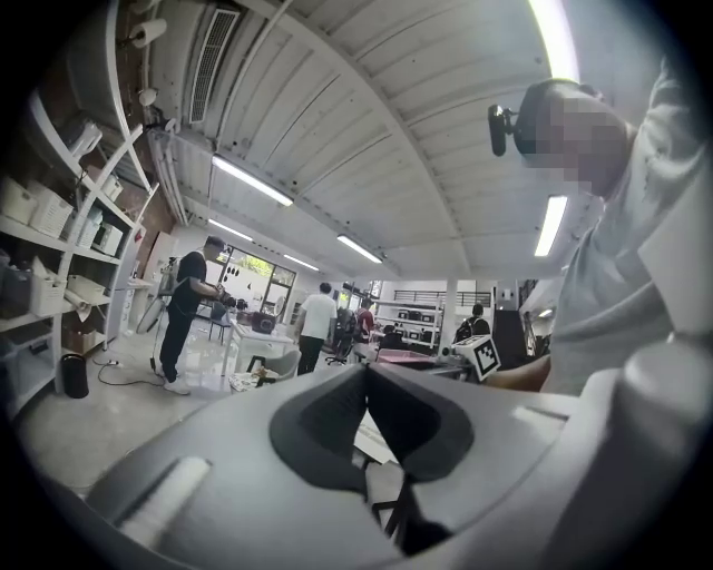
The depth at the spot at 502,327 is 4.7 meters.
The depth gap between the spot at 459,180 and the farther spot at 331,363 is 2.3 meters.
distance from the spot at 459,180 to the spot at 489,383 is roughly 2.1 meters
The range from the camera to the spot at 345,176 is 2.0 meters.
The Euclidean distance from the spot at 331,363 to the spot at 345,176 measures 3.9 meters.
From the lens, the spot at 343,172 is about 1.9 meters away.
As for the spot at 471,207 and the spot at 489,383, the farther away is the spot at 471,207.
